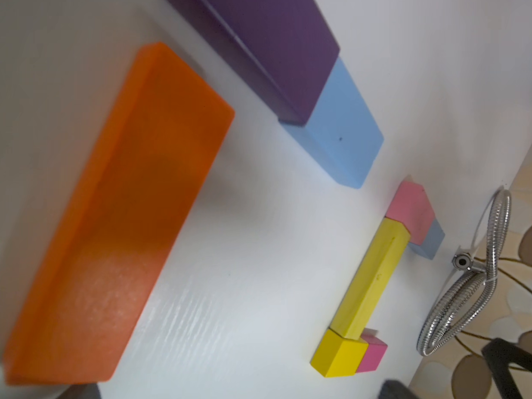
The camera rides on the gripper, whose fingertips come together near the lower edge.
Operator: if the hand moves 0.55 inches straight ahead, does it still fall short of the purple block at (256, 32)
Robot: Yes
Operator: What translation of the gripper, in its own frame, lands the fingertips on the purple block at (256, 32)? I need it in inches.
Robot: It's 0.2 inches to the right, 3.9 inches up and 1.4 inches forward.
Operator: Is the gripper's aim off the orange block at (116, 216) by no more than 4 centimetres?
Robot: No
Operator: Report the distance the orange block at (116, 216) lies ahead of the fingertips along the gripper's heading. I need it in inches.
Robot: About 0.3 inches, forward only.
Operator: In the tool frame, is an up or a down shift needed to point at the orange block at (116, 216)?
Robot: Move the gripper up.
